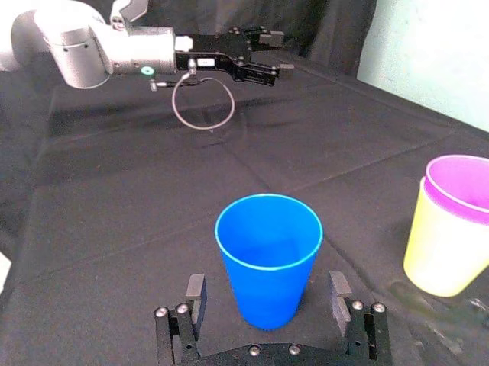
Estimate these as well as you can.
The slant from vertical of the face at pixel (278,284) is 7°.
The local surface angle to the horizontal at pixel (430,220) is 83°.
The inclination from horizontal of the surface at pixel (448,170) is 83°.
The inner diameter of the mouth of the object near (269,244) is 6.0 cm.
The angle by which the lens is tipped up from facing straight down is 53°.
